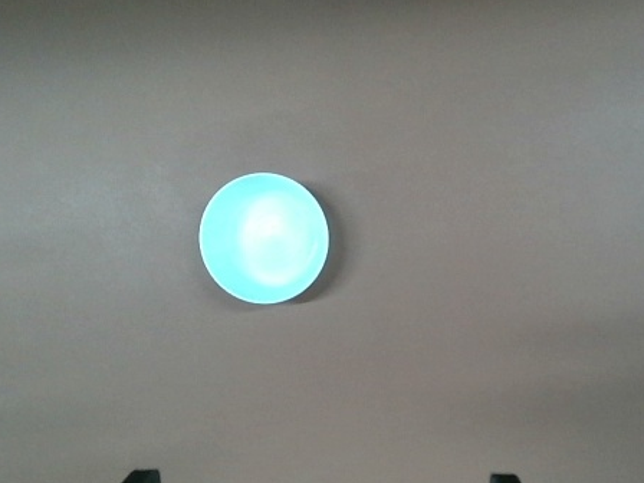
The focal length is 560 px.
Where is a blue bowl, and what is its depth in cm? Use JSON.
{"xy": [263, 237], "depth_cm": 55.0}
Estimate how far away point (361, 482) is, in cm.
57.3
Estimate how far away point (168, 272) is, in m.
0.56
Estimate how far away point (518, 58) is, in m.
0.53
